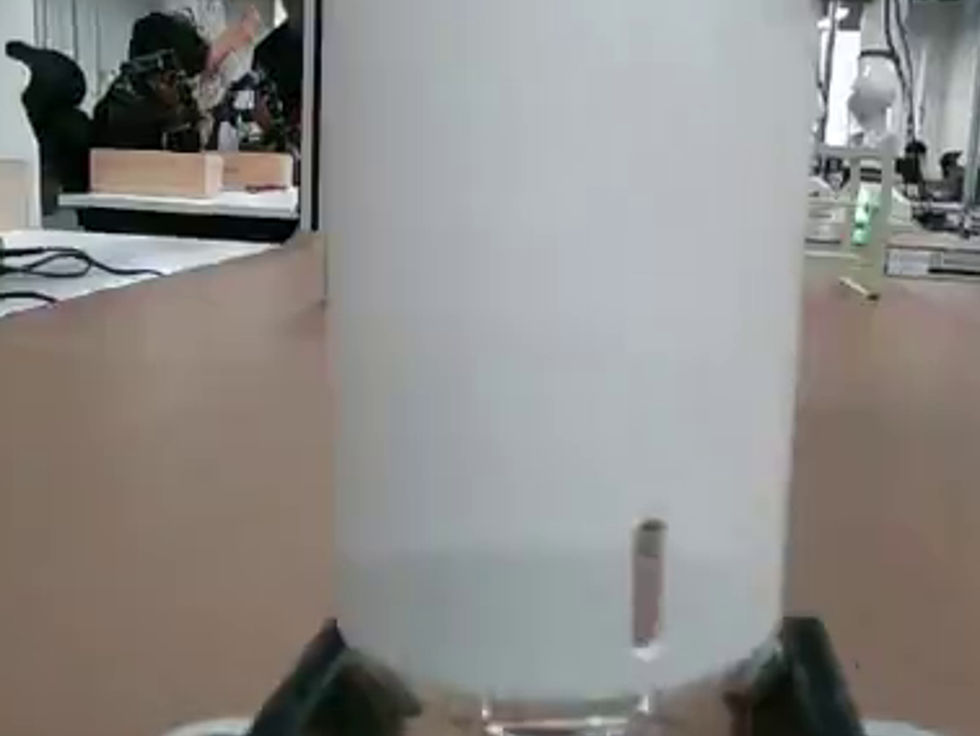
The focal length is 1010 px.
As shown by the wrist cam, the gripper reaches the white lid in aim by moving up.
